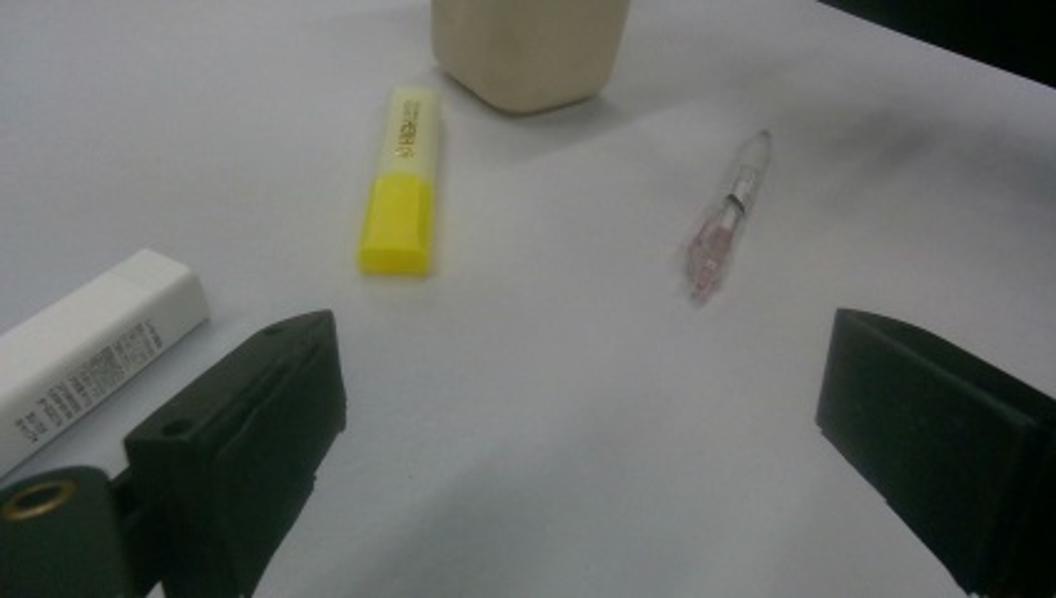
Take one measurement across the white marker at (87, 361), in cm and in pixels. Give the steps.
Real size ≈ 2.6 cm
Edges: (46, 308), (111, 393)
Size in the image = √((111 - 46)² + (393 - 308)²) = 107 px
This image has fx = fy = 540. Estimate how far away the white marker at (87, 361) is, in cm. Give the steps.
Depth = focal length · real size / size in the image = 540 · 2.6 / 107 = 13.1 cm
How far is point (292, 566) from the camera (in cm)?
12.2
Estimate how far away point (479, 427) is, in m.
0.153
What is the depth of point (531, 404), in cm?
16.0
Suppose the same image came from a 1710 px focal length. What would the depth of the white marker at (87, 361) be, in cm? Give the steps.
Depth = focal length · real size / size in the image = 1710 · 2.6 / 107 = 41.6 cm
